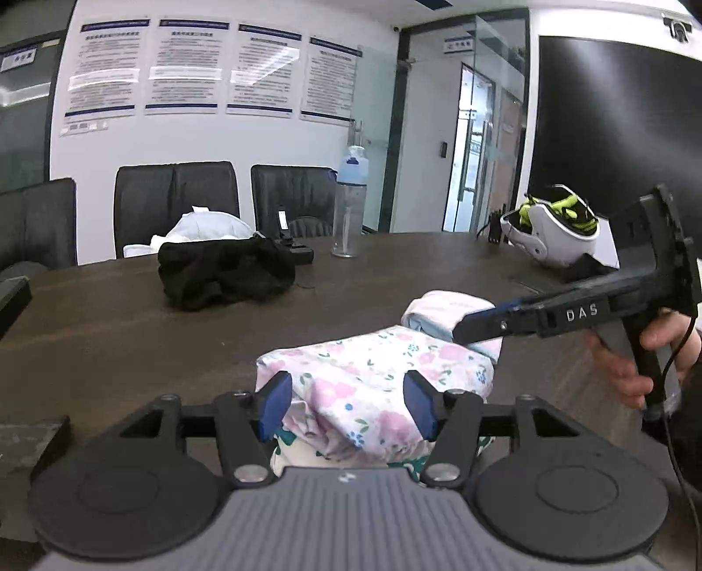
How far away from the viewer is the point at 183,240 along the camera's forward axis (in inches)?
33.95

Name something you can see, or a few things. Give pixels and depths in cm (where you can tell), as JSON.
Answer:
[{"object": "water bottle", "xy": [348, 202]}, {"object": "white helmet", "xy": [553, 232], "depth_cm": 81.5}, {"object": "folded floral pink-and-white garment", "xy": [373, 387], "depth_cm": 18.9}, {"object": "dark wooden table", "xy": [109, 333], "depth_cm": 34.4}]

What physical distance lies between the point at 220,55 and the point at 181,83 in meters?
0.40

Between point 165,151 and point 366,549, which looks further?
point 165,151

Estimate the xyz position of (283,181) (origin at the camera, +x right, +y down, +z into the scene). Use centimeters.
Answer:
(-31.9, -56.9, 150.8)

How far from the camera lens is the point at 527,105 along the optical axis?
195.6cm

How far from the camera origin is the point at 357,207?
72.2 cm

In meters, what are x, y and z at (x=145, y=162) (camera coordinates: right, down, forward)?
(-1.560, -1.036, 2.006)

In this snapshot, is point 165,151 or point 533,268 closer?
point 533,268

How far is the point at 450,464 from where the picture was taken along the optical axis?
0.206 ft

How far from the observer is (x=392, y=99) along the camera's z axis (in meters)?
3.05

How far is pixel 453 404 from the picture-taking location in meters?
0.10

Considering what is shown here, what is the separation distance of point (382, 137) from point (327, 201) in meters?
1.99

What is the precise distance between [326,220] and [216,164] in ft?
2.24

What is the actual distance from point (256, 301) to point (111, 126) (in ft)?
7.94

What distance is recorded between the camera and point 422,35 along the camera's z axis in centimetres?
259.8

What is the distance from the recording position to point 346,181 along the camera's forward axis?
68.6 centimetres

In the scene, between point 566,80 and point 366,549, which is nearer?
point 366,549
